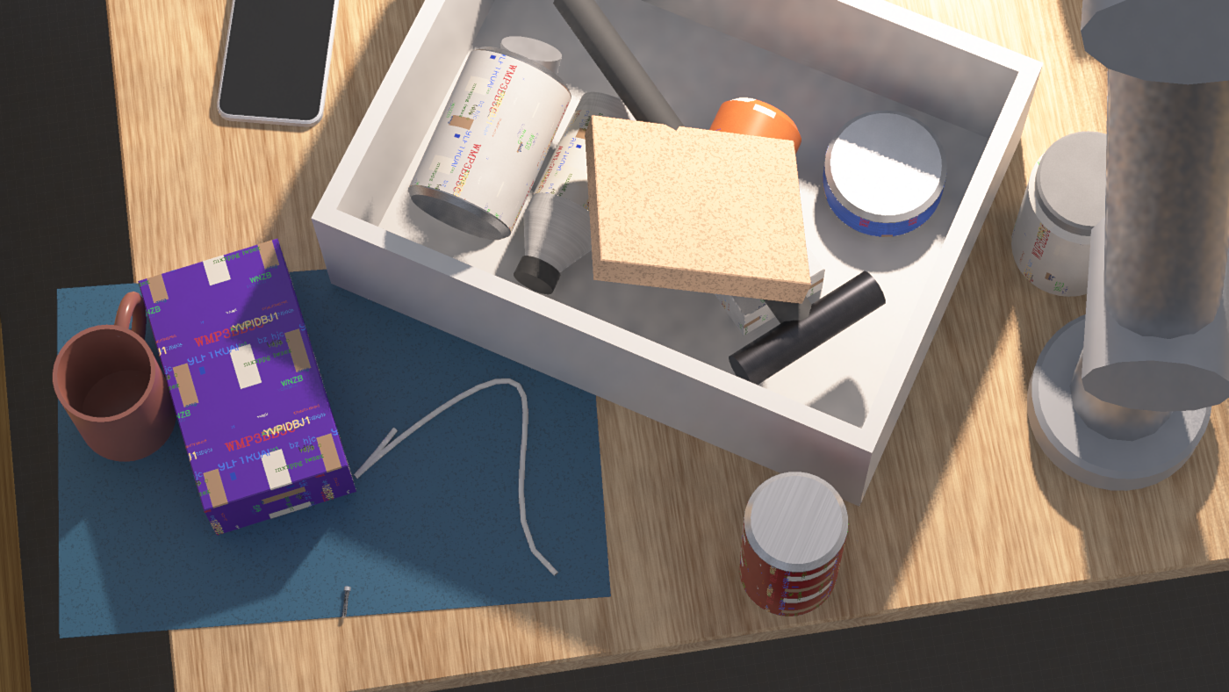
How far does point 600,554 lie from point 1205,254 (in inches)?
19.76

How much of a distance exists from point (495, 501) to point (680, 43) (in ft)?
1.200

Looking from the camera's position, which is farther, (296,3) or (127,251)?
(127,251)

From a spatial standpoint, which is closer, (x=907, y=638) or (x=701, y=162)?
(x=701, y=162)

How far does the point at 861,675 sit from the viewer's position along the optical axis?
2518 mm

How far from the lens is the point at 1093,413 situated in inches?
73.14

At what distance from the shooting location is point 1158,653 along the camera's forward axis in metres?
2.521

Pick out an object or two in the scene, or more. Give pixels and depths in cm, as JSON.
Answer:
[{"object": "bottle", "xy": [563, 201], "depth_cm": 192.0}, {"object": "box", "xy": [246, 387], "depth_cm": 187.5}]

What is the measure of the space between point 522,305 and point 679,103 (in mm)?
252

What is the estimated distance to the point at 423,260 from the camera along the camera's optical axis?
1840 millimetres

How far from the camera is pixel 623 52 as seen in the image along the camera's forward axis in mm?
1916

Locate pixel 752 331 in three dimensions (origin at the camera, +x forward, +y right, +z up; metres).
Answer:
(1.944, 0.096, 0.010)

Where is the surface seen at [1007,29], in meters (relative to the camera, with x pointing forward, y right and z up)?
(2.024, 0.284, 0.228)

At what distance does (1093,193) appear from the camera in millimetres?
1847

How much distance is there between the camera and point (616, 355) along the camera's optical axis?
1834mm

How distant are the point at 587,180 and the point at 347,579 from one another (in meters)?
0.314

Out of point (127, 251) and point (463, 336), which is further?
point (127, 251)

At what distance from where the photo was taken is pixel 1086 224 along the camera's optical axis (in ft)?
6.035
